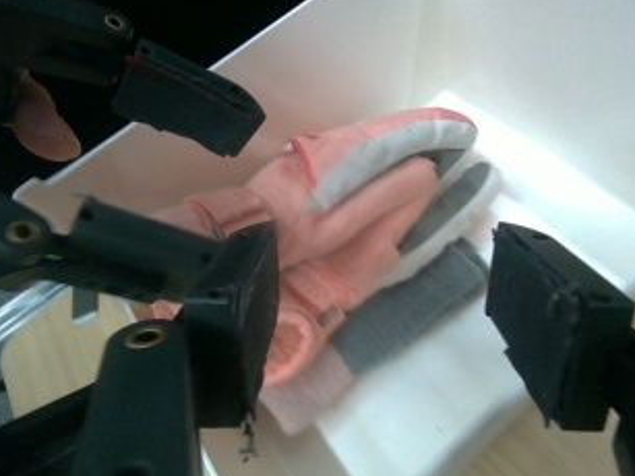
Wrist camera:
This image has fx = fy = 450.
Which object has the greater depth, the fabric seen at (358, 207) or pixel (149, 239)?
the fabric seen at (358, 207)

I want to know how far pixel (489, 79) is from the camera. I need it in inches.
12.5 inches

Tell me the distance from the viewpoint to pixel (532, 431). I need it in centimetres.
24.0 centimetres

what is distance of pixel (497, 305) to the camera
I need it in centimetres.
10.1 centimetres

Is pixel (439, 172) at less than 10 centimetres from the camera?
no

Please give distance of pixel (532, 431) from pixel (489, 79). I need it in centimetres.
23.4 centimetres

